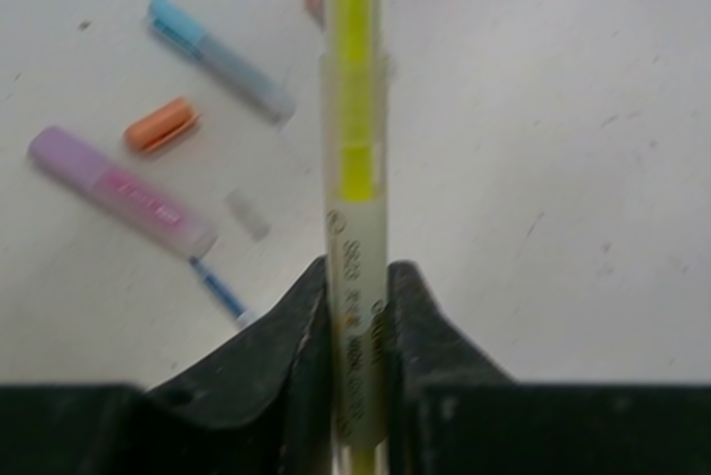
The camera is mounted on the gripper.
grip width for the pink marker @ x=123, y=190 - 2.4 centimeters.
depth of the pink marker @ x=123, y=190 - 38.7 centimeters.
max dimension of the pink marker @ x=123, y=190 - 12.0 centimeters.
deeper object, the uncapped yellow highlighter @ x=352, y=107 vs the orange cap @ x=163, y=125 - The orange cap.
